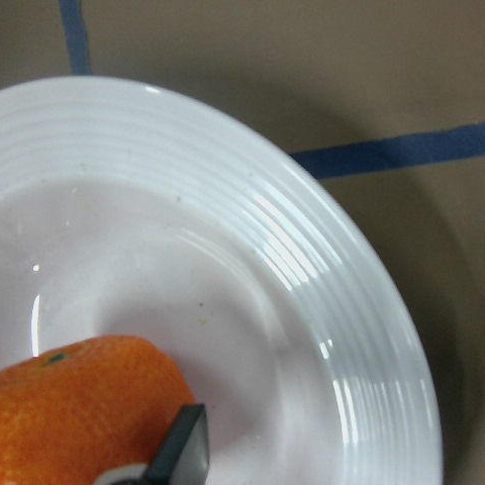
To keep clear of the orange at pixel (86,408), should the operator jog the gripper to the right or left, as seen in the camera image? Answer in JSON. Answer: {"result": "right"}
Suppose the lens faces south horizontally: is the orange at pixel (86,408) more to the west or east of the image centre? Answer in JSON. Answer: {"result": "east"}
